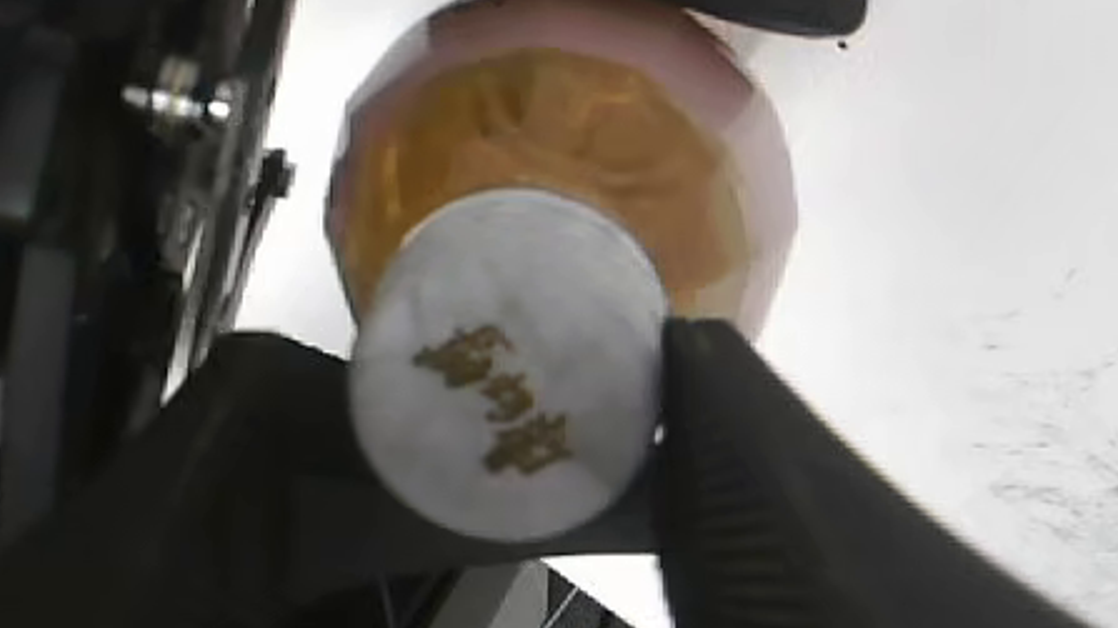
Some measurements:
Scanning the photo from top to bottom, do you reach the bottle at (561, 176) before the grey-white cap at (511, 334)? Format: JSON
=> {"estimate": "yes"}
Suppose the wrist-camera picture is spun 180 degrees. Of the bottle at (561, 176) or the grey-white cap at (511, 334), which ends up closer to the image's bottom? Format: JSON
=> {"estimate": "the bottle"}
